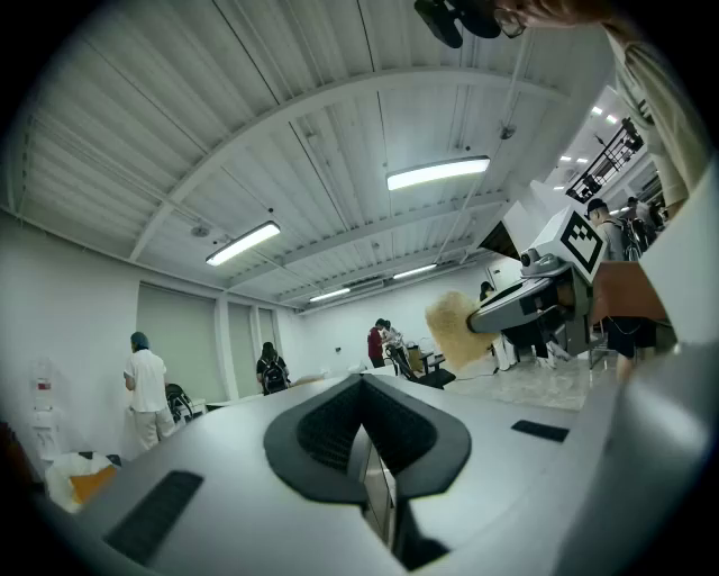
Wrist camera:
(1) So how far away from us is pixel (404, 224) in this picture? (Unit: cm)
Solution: 249.5cm
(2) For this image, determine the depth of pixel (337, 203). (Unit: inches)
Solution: 79.4in
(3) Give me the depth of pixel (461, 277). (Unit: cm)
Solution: 487.2cm
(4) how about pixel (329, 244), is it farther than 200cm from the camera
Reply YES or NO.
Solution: YES
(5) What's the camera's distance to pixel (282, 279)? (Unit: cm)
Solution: 377.7cm
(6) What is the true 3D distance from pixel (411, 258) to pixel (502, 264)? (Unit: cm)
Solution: 345.8cm
